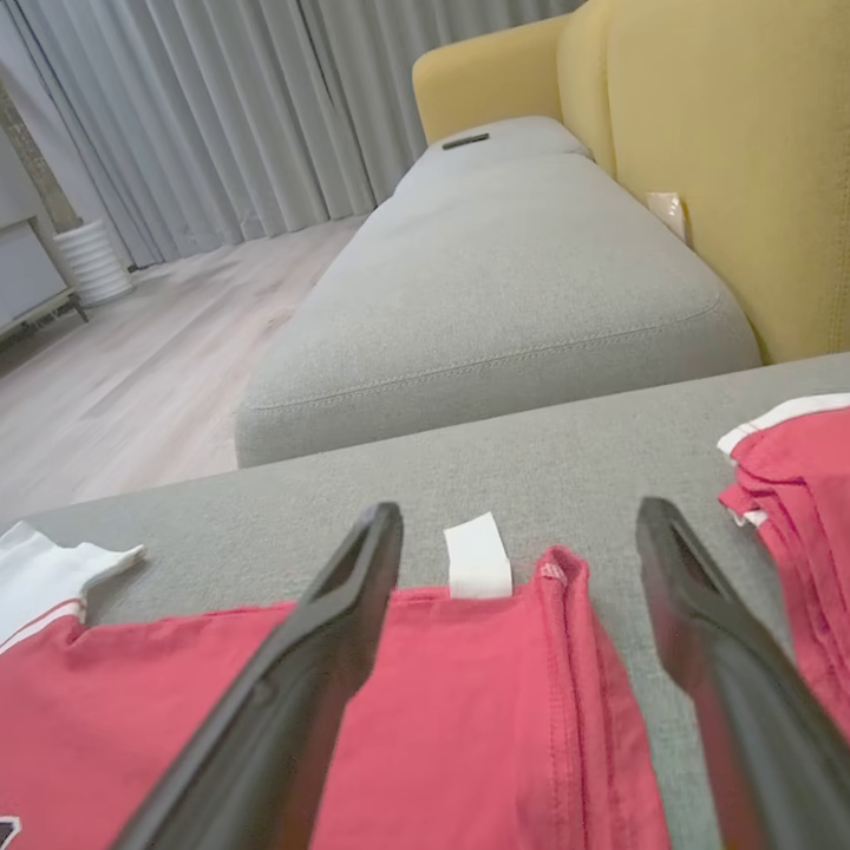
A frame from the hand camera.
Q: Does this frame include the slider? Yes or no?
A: no
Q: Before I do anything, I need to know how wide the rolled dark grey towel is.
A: not in frame
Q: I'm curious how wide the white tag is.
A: 2.6 cm
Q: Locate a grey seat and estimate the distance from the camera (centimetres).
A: (488,294), 63.0 cm
